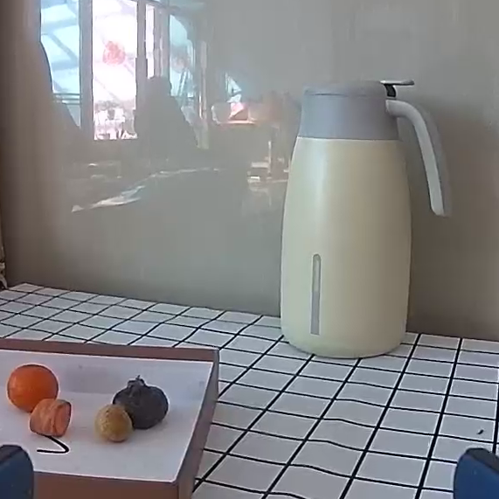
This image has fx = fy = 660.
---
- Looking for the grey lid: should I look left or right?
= right
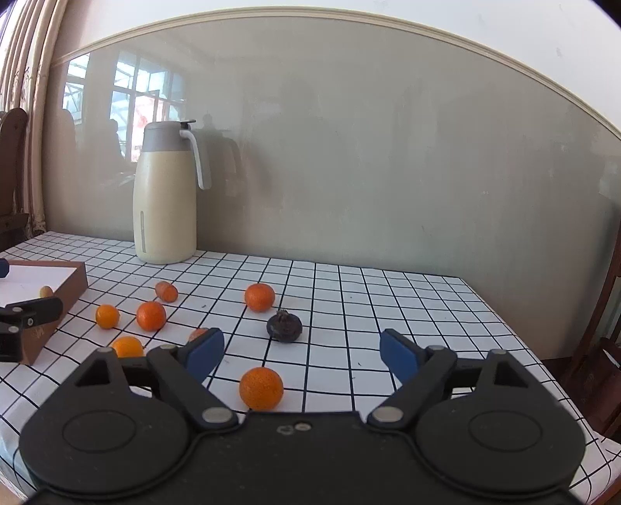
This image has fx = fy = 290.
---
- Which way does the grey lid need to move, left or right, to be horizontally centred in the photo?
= right
